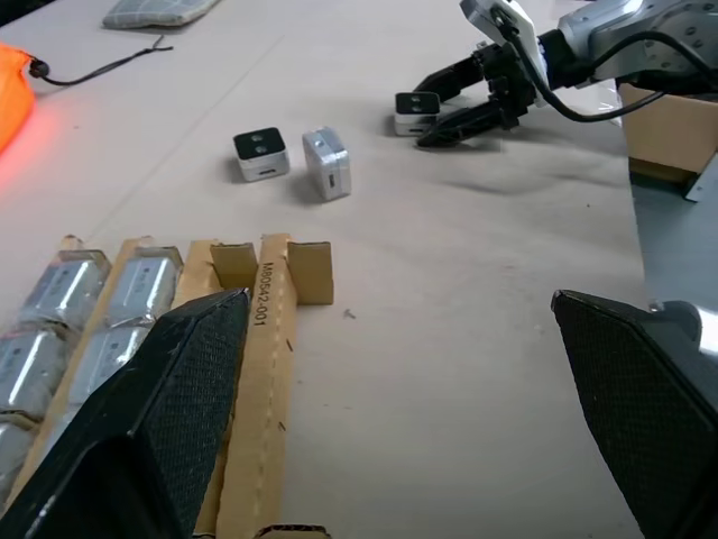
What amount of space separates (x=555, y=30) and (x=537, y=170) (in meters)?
0.107

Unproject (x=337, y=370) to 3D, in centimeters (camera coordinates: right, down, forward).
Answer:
(-1.2, 5.5, 24.6)

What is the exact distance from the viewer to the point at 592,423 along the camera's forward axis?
0.085m

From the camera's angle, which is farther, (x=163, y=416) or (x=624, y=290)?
(x=624, y=290)

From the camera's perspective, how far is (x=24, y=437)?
18.8 cm

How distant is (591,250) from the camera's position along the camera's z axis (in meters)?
0.300

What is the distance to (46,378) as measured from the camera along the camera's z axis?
20.5 cm

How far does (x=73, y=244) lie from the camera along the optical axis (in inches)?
10.32

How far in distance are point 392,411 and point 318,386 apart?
0.042 metres

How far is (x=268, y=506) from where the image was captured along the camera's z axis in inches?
7.31

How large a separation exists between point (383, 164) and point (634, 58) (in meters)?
0.206

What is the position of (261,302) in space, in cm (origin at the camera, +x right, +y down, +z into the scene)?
(-5.1, 1.6, 23.2)

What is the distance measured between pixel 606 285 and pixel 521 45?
181mm

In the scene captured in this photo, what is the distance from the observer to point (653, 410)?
6.7 centimetres

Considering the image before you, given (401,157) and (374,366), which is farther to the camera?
(401,157)

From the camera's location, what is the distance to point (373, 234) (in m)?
0.314

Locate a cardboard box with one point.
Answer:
(673, 125)
